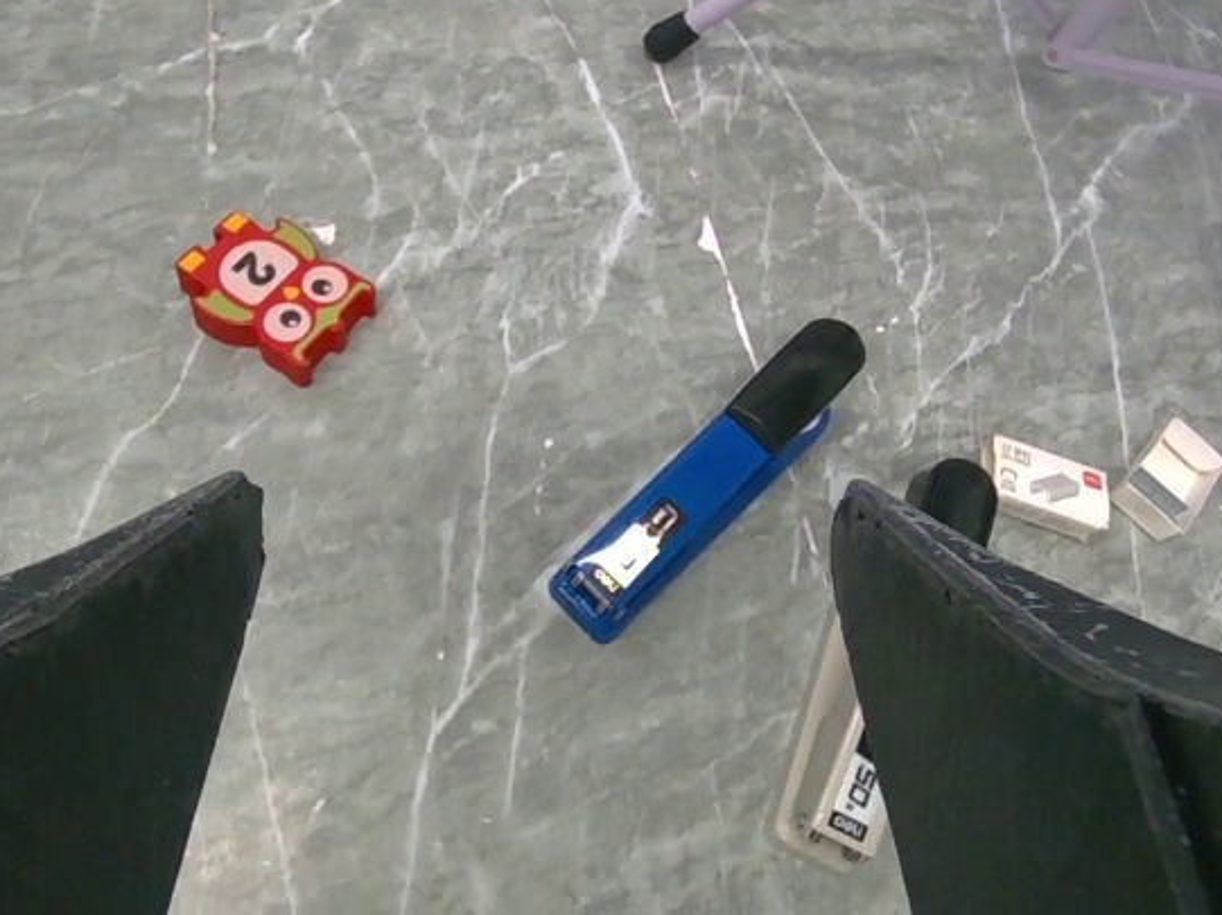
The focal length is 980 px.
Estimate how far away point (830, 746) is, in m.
0.36
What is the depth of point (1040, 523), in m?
0.42
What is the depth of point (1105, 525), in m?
0.41
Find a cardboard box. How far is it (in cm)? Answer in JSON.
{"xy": [1175, 473], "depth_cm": 45.1}
